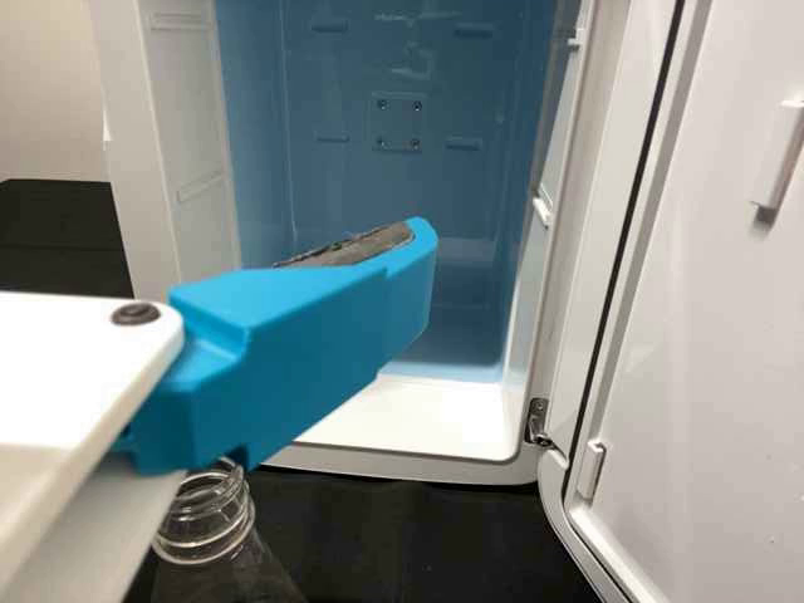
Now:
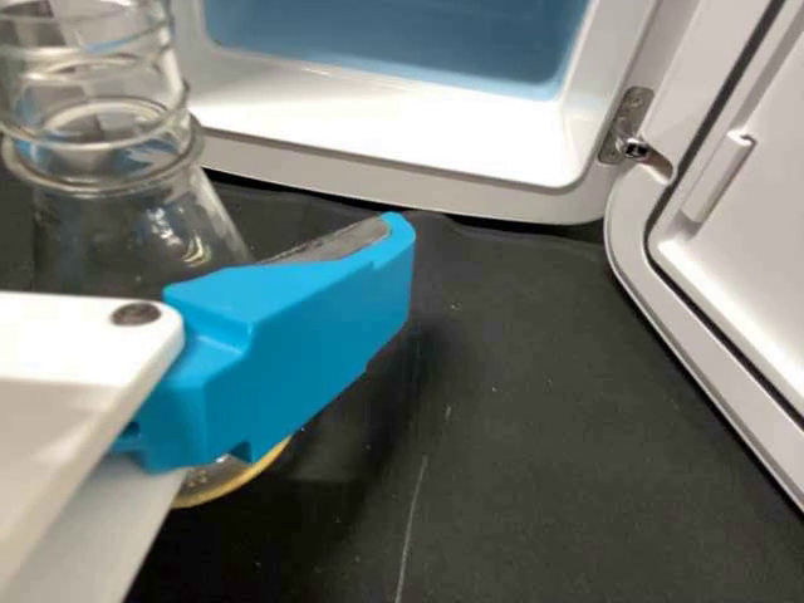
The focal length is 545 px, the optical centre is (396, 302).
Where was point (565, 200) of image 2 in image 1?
[509, 468]
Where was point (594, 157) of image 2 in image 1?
[522, 440]
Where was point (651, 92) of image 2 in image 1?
[546, 400]
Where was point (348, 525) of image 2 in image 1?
out of view
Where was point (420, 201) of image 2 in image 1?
[407, 475]
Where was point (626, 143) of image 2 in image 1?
[536, 437]
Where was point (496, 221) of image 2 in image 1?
[465, 484]
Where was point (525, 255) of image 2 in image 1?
[487, 513]
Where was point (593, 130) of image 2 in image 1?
[518, 422]
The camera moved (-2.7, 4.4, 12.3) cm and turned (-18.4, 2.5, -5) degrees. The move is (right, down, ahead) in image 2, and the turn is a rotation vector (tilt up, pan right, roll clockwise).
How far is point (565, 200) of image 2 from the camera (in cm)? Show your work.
Match in image 1: (509, 468)
Lens distortion: small
Without the rotation = (509, 468) rotated by (18.4, -2.5, 5) degrees = (473, 295)
Shift in y = 295 − 200 = 95 px
Pixels from centre = 295 − 302 = -7 px
Depth = (focal length × move down − pixels from centre × move ahead) / shift = (545 × 4.4 − (-7) × 12.3) / 95 = (2398 − (-86.1)) / 95 = 2484.1 / 95 = 26.1 cm
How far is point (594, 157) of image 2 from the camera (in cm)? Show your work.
Match in image 1: (522, 440)
Lens distortion: small
Without the rotation = (522, 440) rotated by (18.4, -2.5, 5) degrees = (489, 271)
Shift in y = 271 − 157 = 114 px
Pixels from centre = 271 − 302 = -31 px
Depth = (focal length × move down − pixels from centre × move ahead) / shift = (545 × 4.4 − (-31) × 12.3) / 114 = (2398 − (-381.3)) / 114 = 2779.3 / 114 = 24.4 cm
